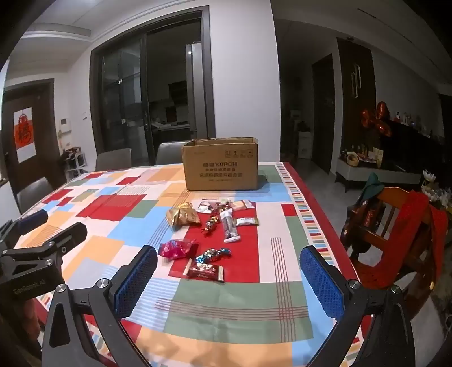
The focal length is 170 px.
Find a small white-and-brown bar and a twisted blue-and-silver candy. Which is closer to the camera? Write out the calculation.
Small white-and-brown bar: pixel (246, 221), depth ≈ 39.6 cm
Twisted blue-and-silver candy: pixel (212, 253), depth ≈ 29.8 cm
Depths: 29.8 < 39.6
Closer: twisted blue-and-silver candy
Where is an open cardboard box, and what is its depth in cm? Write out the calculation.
Position in the image: (220, 169)
Endpoints: (183, 165), (258, 163)
Size in the image = √((258 − 183)² + (165 − 163)²) = 75 px
Physical size ≈ 23.1 cm
Depth = focal length × physical size / size in the image = 170 × 23.1 / 75 = 52.4 cm
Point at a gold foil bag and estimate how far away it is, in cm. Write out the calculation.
Position in the image: (183, 215)
Endpoints: (178, 205), (185, 225)
Size in the image = √((185 − 178)² + (225 − 205)²) = 21 px
Physical size ≈ 5.0 cm
Depth = focal length × physical size / size in the image = 170 × 5.0 / 21 = 40.5 cm
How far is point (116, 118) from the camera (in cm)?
161.7
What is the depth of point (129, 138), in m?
1.73
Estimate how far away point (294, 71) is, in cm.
291.7
